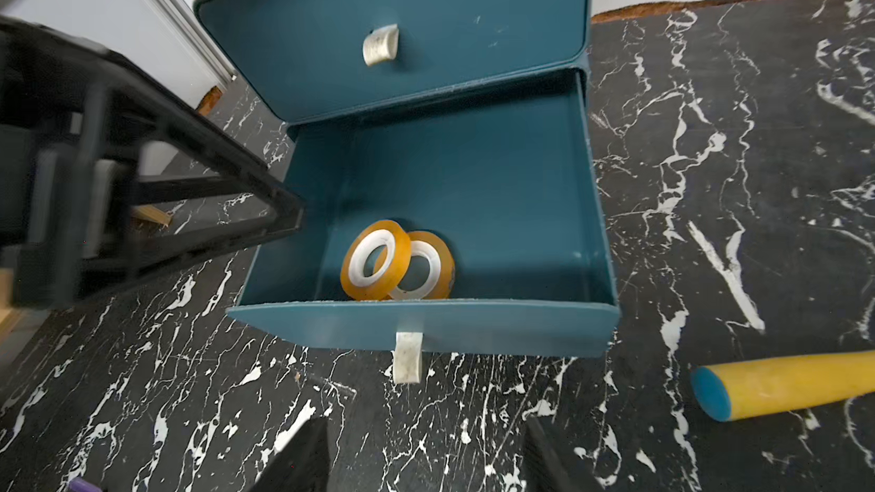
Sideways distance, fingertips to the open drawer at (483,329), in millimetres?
24 millimetres right.
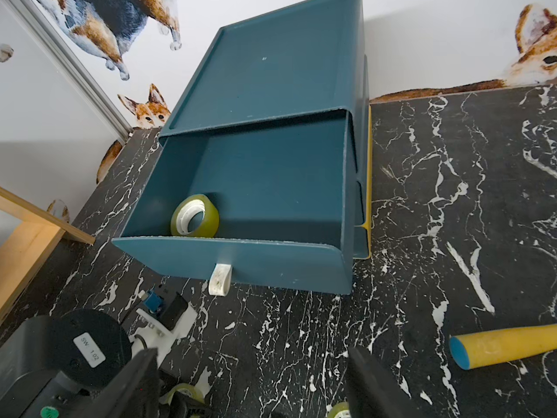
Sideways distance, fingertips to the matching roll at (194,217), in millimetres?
64 millimetres left.
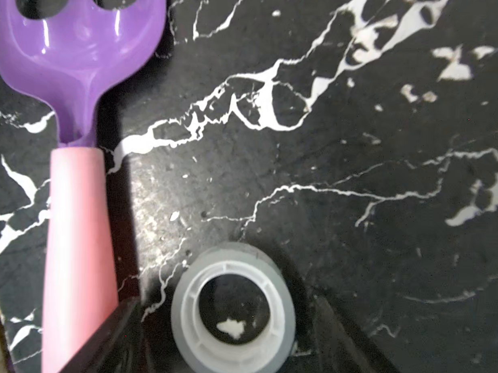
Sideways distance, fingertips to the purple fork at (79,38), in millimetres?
58 millimetres left.
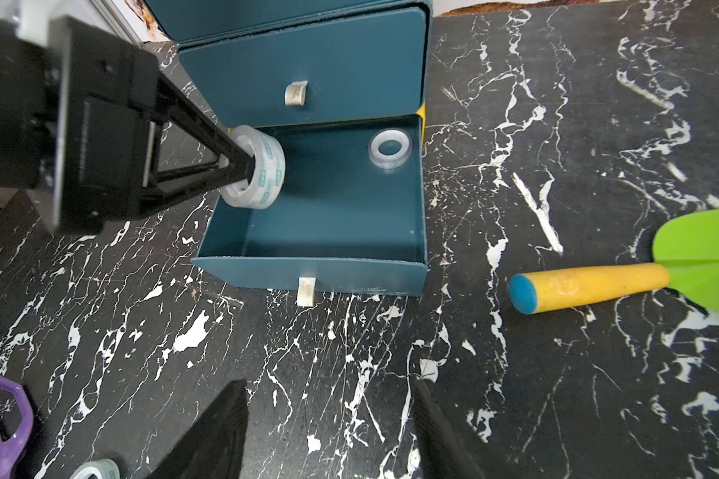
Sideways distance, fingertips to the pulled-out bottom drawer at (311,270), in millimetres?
17 millimetres left.
